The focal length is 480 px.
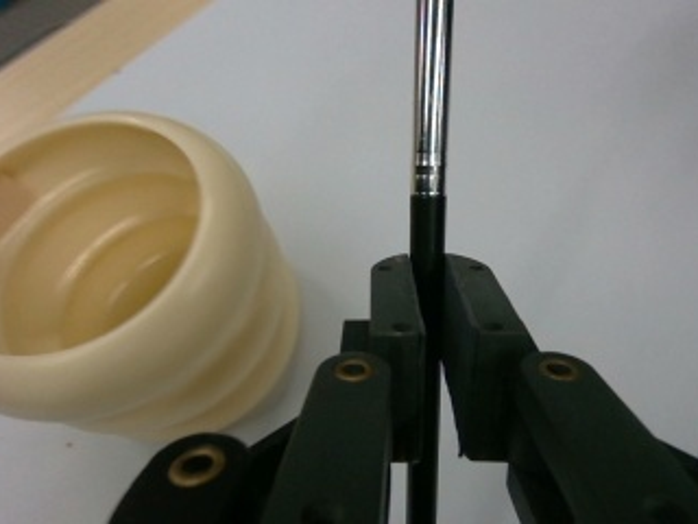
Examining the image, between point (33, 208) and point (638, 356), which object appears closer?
point (33, 208)

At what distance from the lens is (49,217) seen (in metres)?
0.18

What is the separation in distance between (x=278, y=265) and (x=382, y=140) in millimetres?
122

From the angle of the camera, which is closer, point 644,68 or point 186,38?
point 644,68

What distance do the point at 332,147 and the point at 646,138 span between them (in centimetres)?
18.1

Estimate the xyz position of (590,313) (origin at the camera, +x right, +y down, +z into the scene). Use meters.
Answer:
(0.115, 0.024, 0.216)

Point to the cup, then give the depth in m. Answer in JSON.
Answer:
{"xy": [112, 271], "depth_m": 0.209}

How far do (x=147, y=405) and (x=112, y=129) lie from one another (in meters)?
0.09

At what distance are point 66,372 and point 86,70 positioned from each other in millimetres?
297

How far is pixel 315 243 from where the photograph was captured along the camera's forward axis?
0.24 metres

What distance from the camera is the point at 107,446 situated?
209 millimetres

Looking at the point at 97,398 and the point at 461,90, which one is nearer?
the point at 97,398

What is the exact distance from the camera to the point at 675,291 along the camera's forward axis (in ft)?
0.71

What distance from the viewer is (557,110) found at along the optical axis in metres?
0.27

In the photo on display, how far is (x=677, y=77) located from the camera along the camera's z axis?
27.5cm

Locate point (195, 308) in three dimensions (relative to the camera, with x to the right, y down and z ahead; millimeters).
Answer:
(-41, 13, 133)

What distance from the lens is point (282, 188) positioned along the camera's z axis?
26.2cm

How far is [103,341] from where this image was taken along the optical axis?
12.8 centimetres

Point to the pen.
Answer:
[428,108]
